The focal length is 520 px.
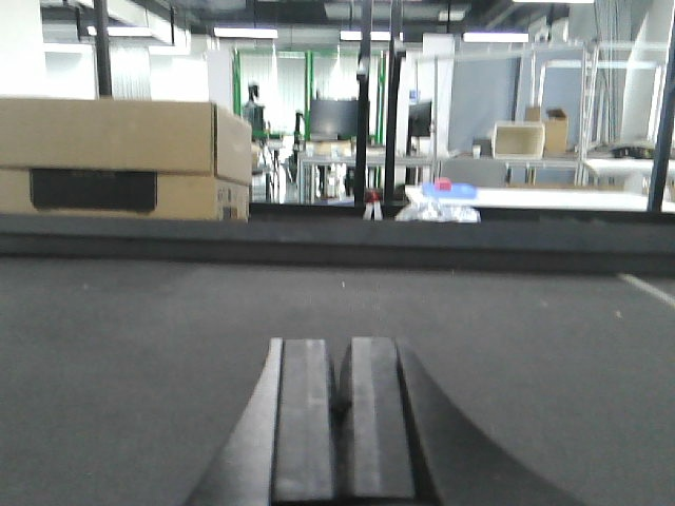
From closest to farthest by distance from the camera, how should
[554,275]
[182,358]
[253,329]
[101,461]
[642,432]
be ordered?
[101,461] < [642,432] < [182,358] < [253,329] < [554,275]

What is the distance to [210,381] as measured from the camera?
51.5 centimetres

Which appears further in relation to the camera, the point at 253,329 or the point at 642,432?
the point at 253,329

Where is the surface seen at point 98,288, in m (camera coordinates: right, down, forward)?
(-0.356, 0.081, 0.794)

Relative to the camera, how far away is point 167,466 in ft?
1.27

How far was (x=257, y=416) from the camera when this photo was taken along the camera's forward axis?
0.301 ft

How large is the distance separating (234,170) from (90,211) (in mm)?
275

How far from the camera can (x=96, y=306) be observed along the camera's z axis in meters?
0.72

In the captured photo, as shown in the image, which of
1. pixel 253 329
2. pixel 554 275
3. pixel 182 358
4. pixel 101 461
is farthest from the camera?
pixel 554 275

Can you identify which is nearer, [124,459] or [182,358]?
[124,459]

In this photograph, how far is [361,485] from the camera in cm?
7.7

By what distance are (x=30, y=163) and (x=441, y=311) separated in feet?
2.55

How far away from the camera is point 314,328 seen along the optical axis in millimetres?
648

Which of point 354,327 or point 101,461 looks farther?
point 354,327

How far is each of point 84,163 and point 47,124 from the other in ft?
0.32

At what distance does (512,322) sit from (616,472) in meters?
0.30

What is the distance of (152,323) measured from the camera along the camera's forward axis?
2.169 ft

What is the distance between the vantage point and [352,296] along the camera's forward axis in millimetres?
771

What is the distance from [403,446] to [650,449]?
42.3 centimetres

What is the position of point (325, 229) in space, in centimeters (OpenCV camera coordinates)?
(-1.9, -0.9, 93.7)

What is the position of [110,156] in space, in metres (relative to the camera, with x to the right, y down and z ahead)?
(-0.408, -0.141, 0.955)

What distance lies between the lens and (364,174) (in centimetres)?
187.8

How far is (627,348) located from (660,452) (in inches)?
8.51
